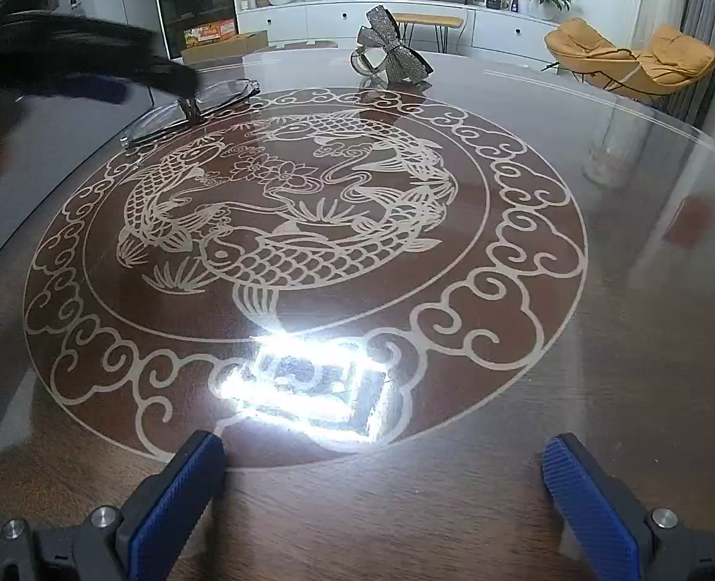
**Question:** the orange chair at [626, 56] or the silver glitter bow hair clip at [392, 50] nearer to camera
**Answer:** The nearer one is the silver glitter bow hair clip.

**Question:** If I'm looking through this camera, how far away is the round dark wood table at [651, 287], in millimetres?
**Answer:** I'd estimate 151 millimetres.

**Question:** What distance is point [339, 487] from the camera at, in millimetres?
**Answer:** The depth is 105 millimetres.

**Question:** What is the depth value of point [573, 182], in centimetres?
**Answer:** Roughly 21.5 centimetres.

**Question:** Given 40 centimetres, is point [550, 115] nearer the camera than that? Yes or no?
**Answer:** Yes

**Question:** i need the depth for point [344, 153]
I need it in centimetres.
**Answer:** It's roughly 23.9 centimetres from the lens.

